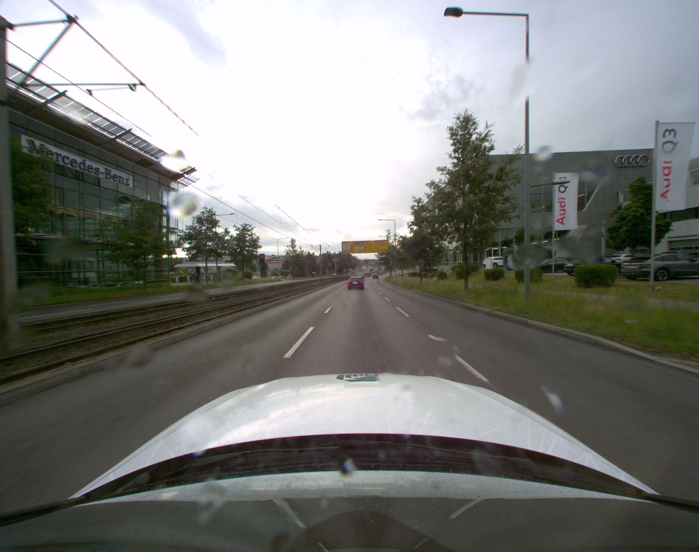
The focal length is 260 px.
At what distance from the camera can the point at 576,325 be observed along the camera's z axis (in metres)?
6.63

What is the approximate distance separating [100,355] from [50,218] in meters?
21.9

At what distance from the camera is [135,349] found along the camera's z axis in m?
5.13

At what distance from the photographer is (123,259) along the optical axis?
985 inches

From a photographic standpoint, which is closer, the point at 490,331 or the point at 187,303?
the point at 490,331

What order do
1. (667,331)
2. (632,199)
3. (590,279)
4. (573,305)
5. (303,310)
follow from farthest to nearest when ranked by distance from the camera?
(632,199) → (590,279) → (303,310) → (573,305) → (667,331)

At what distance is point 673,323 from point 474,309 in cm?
596

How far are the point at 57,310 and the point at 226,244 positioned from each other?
24.2m

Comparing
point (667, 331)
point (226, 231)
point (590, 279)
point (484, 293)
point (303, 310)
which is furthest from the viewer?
point (226, 231)

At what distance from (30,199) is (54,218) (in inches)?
128

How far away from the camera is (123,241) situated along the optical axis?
2475 centimetres

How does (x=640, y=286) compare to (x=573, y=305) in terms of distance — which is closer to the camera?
(x=573, y=305)

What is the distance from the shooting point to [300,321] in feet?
28.8

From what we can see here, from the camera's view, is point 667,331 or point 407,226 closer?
point 667,331

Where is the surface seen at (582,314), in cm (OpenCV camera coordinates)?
(638, 111, 732)

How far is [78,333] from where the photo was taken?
7629mm

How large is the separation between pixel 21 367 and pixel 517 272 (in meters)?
26.2

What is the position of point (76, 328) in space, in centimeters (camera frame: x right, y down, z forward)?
(-870, 167, 818)

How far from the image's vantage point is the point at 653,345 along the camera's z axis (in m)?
5.06

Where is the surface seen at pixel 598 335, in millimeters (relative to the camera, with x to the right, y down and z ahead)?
(5472, 1361, 5867)

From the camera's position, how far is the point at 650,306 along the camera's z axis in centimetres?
690

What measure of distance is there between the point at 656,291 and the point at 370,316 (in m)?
13.4

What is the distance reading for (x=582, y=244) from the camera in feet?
149
